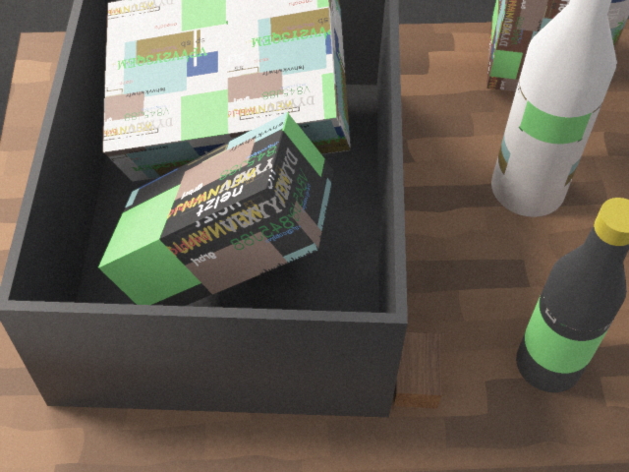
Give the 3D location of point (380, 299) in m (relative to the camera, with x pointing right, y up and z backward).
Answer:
(0.061, -0.058, -0.847)

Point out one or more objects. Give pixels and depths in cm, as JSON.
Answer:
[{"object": "box", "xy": [222, 217], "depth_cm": 69.2}]

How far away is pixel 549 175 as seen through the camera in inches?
34.56

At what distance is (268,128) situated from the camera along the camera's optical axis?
740 mm

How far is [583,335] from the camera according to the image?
29.00 inches

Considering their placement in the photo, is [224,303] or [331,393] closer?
[331,393]

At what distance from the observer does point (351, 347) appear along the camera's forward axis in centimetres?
70.4

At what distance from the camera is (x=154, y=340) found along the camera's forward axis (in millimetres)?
704

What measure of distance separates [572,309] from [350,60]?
0.408 meters

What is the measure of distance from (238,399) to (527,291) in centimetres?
29.7

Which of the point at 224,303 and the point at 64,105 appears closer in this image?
the point at 64,105

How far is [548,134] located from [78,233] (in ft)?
1.450

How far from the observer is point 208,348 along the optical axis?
712 mm

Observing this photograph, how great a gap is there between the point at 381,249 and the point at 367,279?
0.144 feet

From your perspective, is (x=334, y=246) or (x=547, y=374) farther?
(x=334, y=246)

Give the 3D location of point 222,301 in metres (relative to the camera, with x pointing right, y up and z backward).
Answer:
(-0.086, -0.061, -0.871)

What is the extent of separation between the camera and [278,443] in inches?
31.33

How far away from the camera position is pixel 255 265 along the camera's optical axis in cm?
72.0
